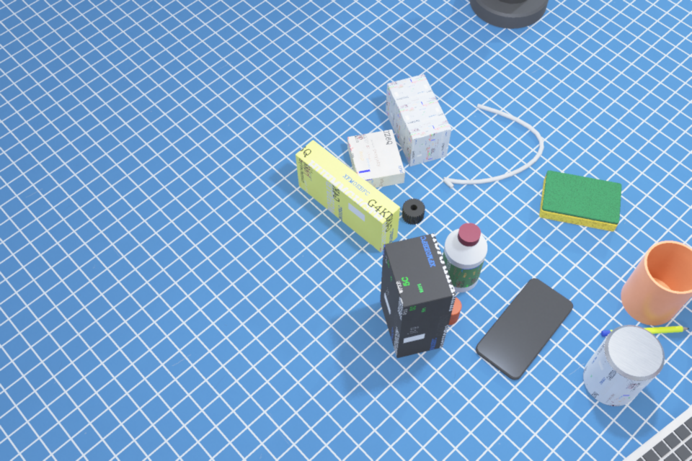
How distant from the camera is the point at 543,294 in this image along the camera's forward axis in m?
1.09

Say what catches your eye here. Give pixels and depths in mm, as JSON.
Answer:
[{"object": "box", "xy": [347, 195], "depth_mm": 1085}]

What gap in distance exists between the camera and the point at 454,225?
1.16 metres

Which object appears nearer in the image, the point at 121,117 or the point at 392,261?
the point at 392,261

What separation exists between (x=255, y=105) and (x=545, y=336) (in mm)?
609

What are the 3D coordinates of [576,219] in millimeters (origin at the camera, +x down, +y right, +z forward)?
(-17, 350, 1141)

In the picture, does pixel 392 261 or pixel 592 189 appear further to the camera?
pixel 592 189

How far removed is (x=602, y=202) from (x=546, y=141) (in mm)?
153

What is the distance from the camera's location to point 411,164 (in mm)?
1210

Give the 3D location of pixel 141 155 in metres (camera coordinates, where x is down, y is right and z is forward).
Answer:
(-0.124, -0.335, 1.233)

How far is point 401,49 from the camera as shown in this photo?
1.34 m

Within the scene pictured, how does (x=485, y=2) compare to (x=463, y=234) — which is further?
(x=485, y=2)

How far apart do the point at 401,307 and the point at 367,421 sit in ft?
0.63

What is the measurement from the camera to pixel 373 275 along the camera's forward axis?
1.12 m

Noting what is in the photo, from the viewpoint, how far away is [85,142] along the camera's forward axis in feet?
4.09

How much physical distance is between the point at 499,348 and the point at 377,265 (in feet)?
0.71

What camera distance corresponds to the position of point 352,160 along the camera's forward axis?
120.6 cm

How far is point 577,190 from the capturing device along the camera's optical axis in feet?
3.79
